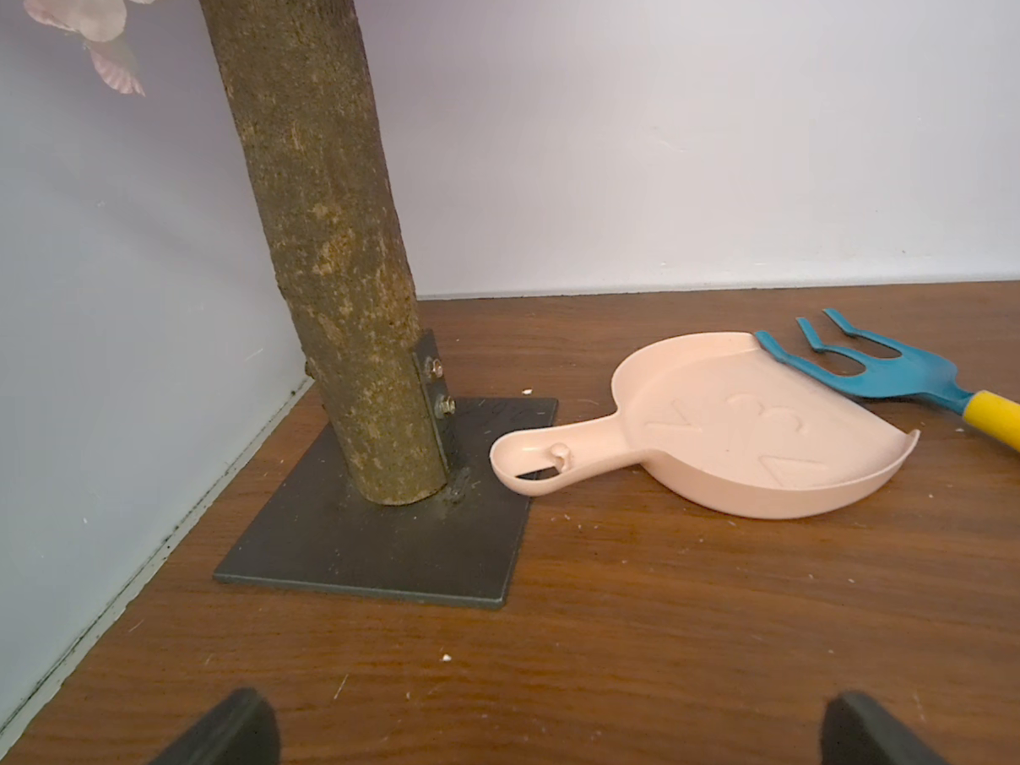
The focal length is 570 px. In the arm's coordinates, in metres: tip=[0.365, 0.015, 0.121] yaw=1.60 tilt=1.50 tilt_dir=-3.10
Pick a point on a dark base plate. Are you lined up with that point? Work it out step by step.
Dark base plate: at (378, 539)
Where the gripper would land, going straight down: below the picture
Gap right in the picture ≈ -0.091 m
Gap up in the picture ≈ 0.149 m
Picture right, in the arm's axes = (cos(yaw), sin(yaw)) = (cos(1.60), sin(1.60)) = (-0.029, 1.000)
Picture up, in the arm's axes = (-sin(yaw), cos(yaw)) = (-1.000, -0.029)
Move = gap right × picture right + gap up × picture up = -0.091 × (-0.029, 1.000) + 0.149 × (-1.000, -0.029) = (-0.146, -0.095) m
Target = tip + move = (0.365, 0.015) + (-0.146, -0.095) = (0.219, -0.080) m
Length of the move = √((-0.146)² + (-0.095)²) = 0.174 m
Lined up (within 0.02 m)? 0.174 ≥ 0.02, so no
